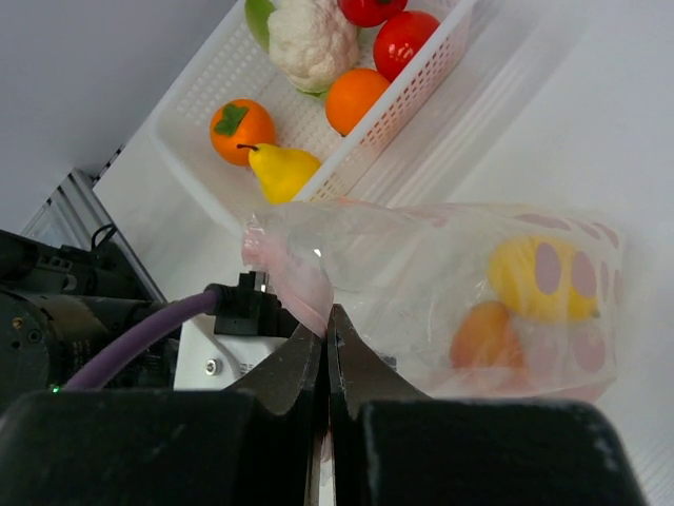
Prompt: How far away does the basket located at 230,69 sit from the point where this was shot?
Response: About 51.9 centimetres

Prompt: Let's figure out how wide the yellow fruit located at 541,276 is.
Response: About 8.3 centimetres

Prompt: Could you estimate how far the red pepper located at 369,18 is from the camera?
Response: About 42.5 centimetres

